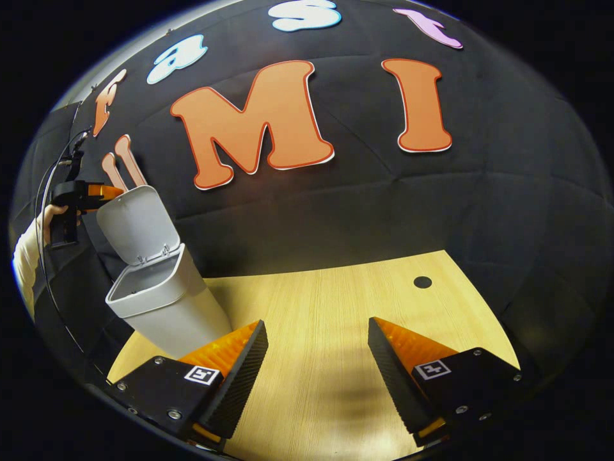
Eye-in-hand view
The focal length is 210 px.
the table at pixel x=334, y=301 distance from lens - 519 mm
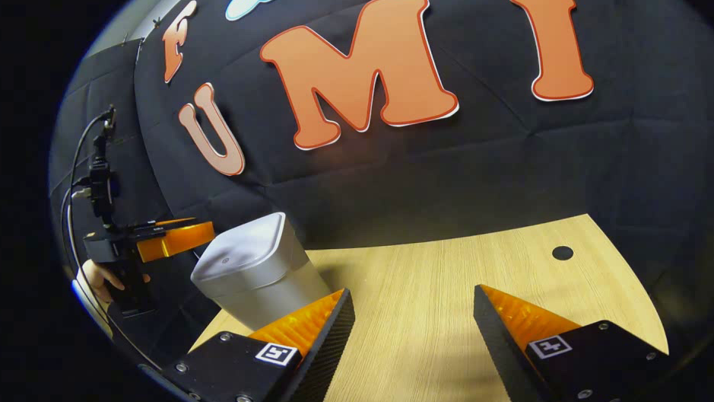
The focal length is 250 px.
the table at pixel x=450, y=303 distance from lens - 440 mm
